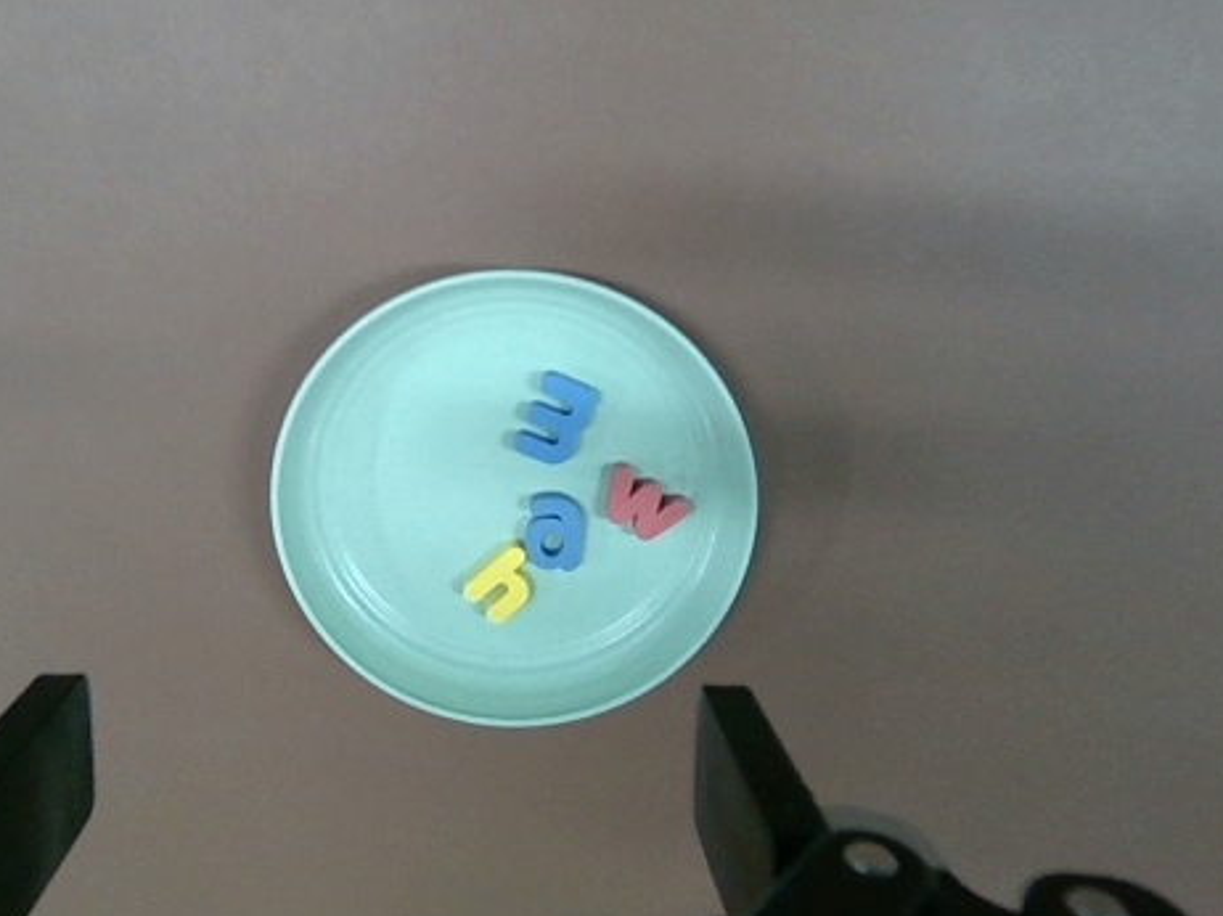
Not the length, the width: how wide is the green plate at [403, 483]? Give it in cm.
About 19.8 cm across.

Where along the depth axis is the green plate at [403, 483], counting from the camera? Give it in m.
I'd say 0.445 m.

